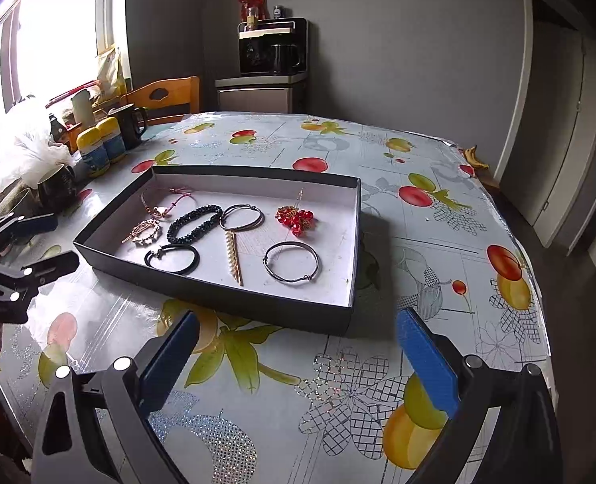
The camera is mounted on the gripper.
### What distance separates the spot at pixel (281, 89) from the spot at pixel (207, 113) in metres? No need to be exact.
Roughly 0.49 metres in a straight line.

### So how far away from us is the spot at pixel (251, 397) in this picture in metres? No need to be exact.
Somewhere near 0.14 metres.

### For this image, determine the depth of the spot at pixel (207, 113). Report lengths in metres. No need to be exact.
Looks like 0.63 metres.

### Find out if the spot at pixel (281, 89) is farther than 0.6 metres from the camera
Yes

